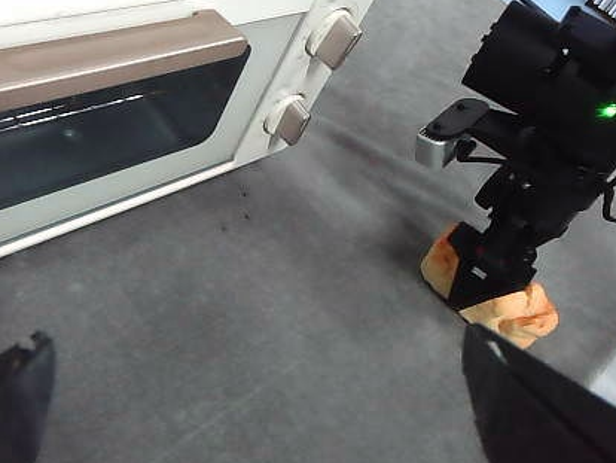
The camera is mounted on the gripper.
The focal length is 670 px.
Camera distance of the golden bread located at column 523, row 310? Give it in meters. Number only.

0.519

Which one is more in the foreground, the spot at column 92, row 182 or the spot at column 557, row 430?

spot at column 557, row 430

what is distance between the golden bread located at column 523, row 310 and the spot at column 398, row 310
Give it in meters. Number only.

0.090

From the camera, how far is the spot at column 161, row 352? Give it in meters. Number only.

0.421

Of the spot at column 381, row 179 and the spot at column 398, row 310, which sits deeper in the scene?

spot at column 381, row 179

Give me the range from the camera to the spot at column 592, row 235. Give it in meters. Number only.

0.697

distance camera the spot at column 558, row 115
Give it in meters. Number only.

0.420

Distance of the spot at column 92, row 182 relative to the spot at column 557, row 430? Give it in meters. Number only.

0.363

